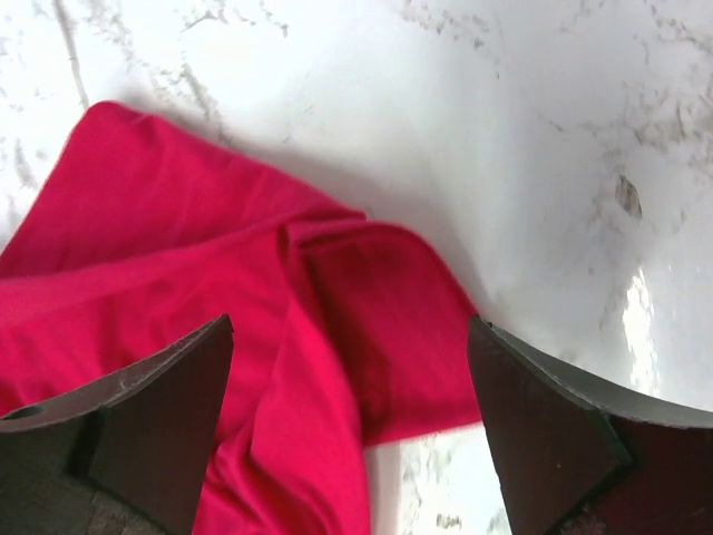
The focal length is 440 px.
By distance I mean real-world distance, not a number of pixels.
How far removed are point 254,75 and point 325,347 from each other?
4.58 inches

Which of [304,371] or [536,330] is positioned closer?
[536,330]

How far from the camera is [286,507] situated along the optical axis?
20.5cm

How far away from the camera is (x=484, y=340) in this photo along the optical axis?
5.17 inches

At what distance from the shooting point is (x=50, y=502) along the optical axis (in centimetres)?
6.2

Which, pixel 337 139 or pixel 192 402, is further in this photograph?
pixel 337 139

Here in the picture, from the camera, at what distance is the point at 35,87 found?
9.48 inches

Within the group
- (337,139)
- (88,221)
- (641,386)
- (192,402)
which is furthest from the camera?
(88,221)

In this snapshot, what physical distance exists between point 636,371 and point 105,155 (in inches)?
9.59

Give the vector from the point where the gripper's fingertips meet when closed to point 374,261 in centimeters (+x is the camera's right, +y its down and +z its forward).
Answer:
(1.0, -2.4, 2.1)

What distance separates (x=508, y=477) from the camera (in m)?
0.111

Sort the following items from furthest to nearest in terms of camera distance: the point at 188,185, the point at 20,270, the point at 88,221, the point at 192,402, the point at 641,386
the point at 20,270, the point at 88,221, the point at 188,185, the point at 641,386, the point at 192,402

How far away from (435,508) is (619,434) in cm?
15.0

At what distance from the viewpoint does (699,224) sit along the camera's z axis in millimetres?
128

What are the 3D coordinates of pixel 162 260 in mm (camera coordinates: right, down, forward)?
(-91, -4, 205)

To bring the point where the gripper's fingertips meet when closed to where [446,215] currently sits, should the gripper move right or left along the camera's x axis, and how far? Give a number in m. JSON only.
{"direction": "right", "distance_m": 0.035}

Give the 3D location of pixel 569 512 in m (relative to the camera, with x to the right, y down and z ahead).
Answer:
(0.040, 0.045, 0.080)

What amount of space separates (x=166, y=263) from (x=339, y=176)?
94 millimetres

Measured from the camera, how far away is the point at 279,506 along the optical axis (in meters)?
0.205

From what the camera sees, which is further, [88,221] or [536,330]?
[88,221]

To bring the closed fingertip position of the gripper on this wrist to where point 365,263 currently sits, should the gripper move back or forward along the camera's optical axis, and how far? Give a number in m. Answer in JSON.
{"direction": "forward", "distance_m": 0.022}

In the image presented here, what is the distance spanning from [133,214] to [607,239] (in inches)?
8.04

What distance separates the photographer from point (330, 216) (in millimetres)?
173

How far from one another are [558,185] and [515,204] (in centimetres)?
1.5

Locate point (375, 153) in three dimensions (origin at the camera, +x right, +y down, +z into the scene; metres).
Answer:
(0.008, -0.044, 0.165)

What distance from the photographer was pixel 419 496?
7.58 inches

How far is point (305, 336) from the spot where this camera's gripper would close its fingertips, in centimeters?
3.9
